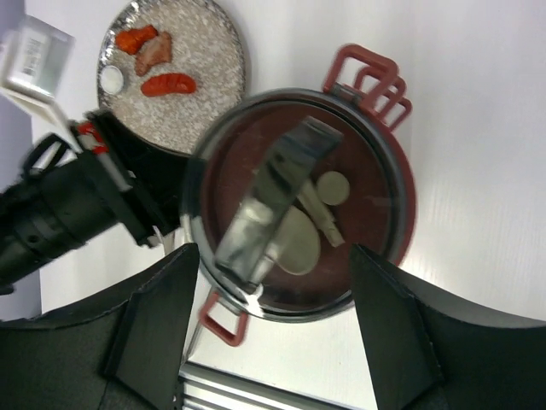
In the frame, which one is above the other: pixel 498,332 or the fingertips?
the fingertips

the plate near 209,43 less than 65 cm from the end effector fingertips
yes

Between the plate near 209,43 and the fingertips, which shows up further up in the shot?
the plate near 209,43

